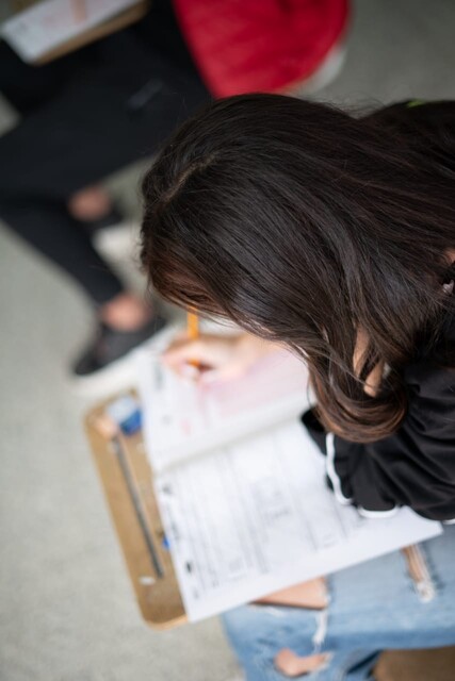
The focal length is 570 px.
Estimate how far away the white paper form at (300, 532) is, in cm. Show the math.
Endpoints: (185, 612), (438, 523)
True size ≈ 33.4 cm
Size in the image = √((438 − 185)² + (612 − 523)²) = 268 px
Distance from the camera = focal length × true size / size in the image = 570 × 33.4 / 268 = 71.0 cm
